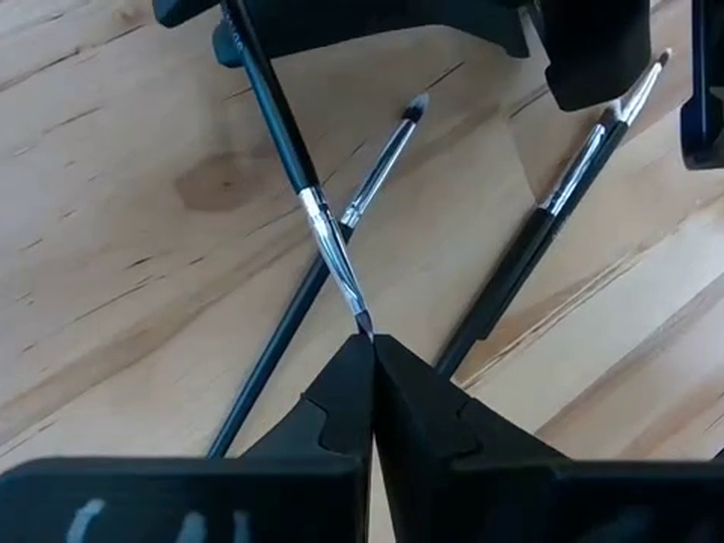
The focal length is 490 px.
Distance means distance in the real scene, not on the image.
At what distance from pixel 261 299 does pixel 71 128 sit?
2.86 inches

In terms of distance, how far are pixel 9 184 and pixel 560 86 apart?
0.512ft

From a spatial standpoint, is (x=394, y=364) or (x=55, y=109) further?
(x=55, y=109)

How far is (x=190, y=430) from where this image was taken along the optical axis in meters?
0.154

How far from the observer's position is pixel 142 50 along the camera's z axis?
13.1cm

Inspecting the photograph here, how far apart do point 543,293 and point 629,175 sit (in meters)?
0.064

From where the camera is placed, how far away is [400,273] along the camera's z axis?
176mm

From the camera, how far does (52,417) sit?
13.6cm

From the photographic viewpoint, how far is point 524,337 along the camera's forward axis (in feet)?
0.670

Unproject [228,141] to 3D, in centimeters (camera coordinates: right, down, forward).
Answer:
(-4.0, -3.9, 14.5)

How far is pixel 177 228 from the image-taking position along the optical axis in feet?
0.468

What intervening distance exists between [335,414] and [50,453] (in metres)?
0.117

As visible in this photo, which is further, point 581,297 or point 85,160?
point 581,297

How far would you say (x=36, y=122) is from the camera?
0.406 feet

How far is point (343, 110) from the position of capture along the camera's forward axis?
158 mm

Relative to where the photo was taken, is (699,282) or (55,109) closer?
(55,109)

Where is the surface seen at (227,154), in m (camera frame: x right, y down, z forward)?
(-0.041, -0.035, 0.145)

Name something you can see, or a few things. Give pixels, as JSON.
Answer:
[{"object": "thin black makeup brush", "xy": [297, 166]}]
